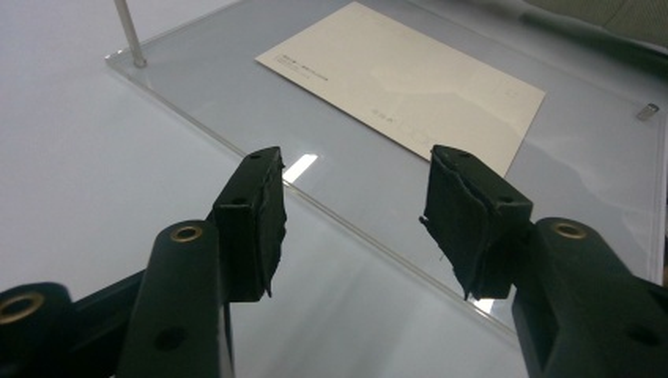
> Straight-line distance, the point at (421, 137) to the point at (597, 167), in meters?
0.123
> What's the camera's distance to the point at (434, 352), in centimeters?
14.3
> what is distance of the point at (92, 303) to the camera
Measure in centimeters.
6.3
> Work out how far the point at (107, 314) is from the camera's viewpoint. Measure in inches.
2.5
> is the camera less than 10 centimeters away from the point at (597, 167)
No.
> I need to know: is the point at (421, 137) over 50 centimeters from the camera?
No.
